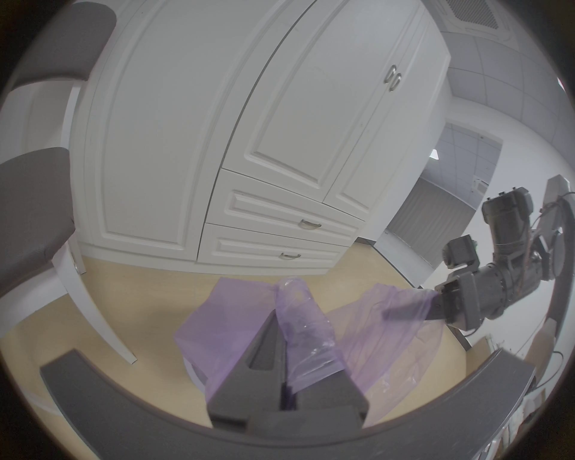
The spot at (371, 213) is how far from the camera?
80.9 cm

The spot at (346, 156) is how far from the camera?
52.5 cm

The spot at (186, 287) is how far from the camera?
50.5 cm

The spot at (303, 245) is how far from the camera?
72.2 cm

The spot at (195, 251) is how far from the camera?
50.9 cm

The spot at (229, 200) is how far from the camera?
45.5 cm

